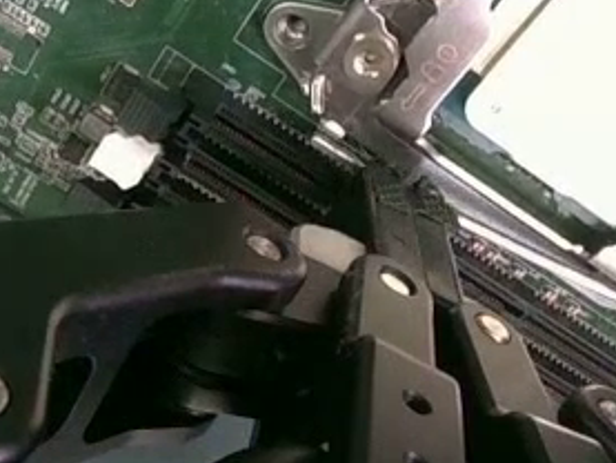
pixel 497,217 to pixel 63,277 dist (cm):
9.4
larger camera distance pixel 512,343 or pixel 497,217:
pixel 497,217
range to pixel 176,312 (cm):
10.1
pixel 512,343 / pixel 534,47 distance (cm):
4.7
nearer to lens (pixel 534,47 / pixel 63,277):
pixel 63,277
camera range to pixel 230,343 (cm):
10.8
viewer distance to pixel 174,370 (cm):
10.7
